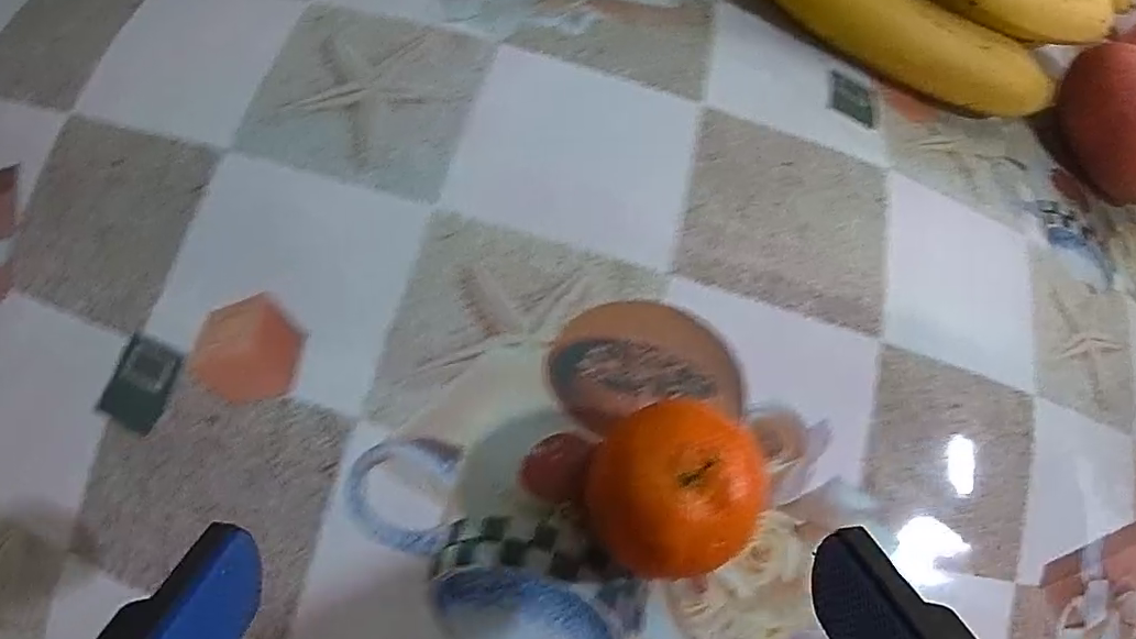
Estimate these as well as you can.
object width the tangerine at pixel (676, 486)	4.0 centimetres
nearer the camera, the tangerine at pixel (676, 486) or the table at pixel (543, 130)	the tangerine
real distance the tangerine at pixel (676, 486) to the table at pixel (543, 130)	11.2 centimetres
